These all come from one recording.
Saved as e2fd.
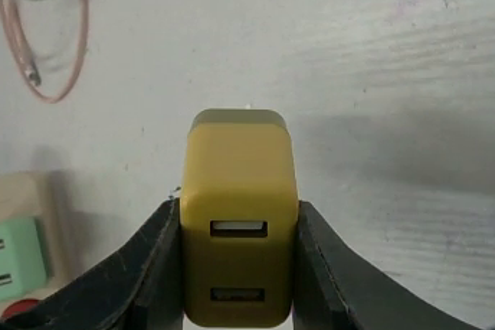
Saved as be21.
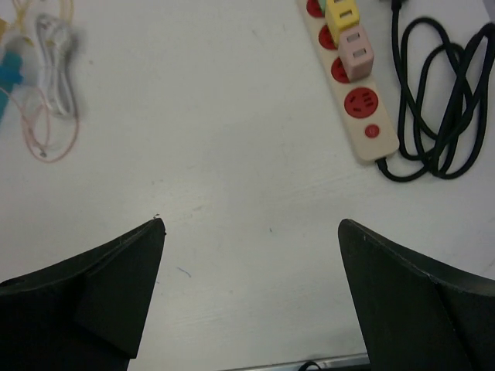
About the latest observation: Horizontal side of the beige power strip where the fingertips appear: left
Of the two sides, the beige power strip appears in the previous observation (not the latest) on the left.
